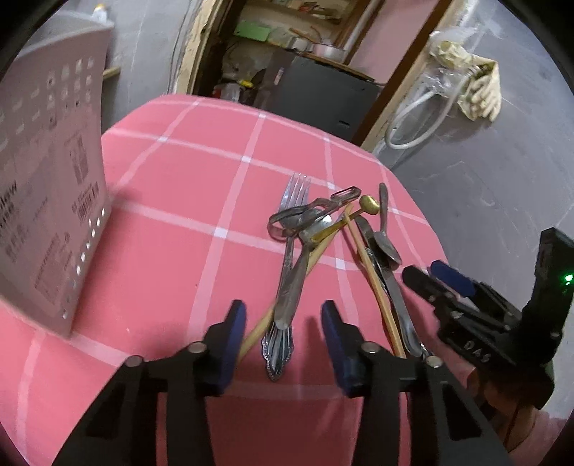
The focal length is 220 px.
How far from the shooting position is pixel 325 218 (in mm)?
198

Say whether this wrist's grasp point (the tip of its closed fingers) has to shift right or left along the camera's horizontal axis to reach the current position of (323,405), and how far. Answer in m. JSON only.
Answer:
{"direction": "right", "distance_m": 0.024}

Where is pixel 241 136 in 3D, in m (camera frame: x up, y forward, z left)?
(0.139, 0.242, 0.051)

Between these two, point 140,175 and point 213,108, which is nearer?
point 140,175

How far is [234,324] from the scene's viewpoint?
0.09m

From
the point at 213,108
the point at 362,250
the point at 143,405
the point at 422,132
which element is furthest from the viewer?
the point at 422,132

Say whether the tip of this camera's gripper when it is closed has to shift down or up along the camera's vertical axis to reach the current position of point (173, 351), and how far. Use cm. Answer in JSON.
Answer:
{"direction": "down", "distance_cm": 1.9}

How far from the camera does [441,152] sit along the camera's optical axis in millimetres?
562

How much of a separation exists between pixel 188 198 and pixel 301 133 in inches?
7.94

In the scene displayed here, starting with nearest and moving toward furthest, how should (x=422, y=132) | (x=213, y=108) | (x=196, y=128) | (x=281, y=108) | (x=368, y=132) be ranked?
(x=196, y=128)
(x=213, y=108)
(x=422, y=132)
(x=368, y=132)
(x=281, y=108)

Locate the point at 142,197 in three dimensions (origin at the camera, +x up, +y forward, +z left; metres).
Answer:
(0.042, 0.150, 0.115)

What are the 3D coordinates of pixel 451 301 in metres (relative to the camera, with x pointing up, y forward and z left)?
(-0.037, 0.120, -0.119)

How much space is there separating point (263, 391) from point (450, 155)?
0.81m

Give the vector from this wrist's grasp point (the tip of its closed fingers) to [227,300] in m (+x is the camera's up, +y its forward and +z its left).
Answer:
(0.003, 0.001, 0.034)

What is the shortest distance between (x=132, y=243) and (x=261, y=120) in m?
0.24

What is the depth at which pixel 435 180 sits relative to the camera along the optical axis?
595 millimetres

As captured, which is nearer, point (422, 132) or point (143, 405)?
point (143, 405)

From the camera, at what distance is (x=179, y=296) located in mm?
120

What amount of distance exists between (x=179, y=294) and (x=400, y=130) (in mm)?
878

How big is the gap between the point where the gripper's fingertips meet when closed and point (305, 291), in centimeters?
3.0

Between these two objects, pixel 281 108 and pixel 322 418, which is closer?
pixel 322 418

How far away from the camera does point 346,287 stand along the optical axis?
0.17m

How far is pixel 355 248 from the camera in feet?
0.67

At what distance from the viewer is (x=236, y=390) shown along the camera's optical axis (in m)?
0.10

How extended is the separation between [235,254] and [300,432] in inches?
4.91

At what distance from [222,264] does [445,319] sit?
0.15 metres

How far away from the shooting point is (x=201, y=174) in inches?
7.45
